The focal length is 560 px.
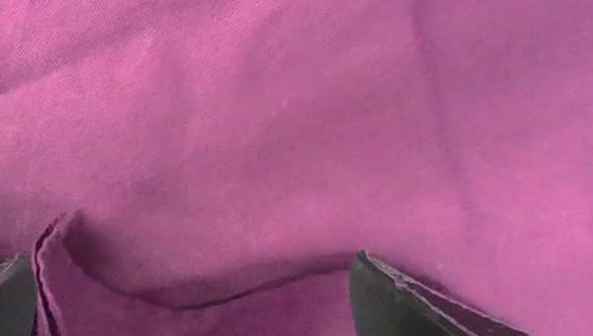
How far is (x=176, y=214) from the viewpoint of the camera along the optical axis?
199 millimetres

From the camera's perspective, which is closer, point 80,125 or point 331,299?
point 80,125

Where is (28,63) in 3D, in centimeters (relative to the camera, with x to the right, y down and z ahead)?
(-8.2, -3.3, 16.2)

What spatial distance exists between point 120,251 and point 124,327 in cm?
3.0

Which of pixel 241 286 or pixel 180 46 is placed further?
pixel 241 286

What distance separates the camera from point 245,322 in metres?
0.209

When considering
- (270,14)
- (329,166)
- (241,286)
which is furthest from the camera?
(241,286)

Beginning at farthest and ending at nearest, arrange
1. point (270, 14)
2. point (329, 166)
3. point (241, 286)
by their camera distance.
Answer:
point (241, 286), point (329, 166), point (270, 14)

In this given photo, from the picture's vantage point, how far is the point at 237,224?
0.674ft

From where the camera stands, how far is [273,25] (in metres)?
0.170

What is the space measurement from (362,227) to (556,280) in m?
0.088

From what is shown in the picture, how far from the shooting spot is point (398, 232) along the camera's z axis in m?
0.219

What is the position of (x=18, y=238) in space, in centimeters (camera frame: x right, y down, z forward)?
(-10.3, 2.6, 19.2)

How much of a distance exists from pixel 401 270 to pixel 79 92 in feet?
0.461

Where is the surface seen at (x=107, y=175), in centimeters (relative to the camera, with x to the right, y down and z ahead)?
(-6.6, 0.2, 18.6)

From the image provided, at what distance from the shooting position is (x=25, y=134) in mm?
173

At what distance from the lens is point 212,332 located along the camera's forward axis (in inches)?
8.18

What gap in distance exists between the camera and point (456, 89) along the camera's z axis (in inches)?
7.57

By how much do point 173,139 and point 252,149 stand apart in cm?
2.7

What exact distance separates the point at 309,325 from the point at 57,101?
118 millimetres

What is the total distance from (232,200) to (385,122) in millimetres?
58

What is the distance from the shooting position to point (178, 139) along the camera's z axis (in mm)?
184

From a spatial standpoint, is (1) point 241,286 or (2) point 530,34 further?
(1) point 241,286
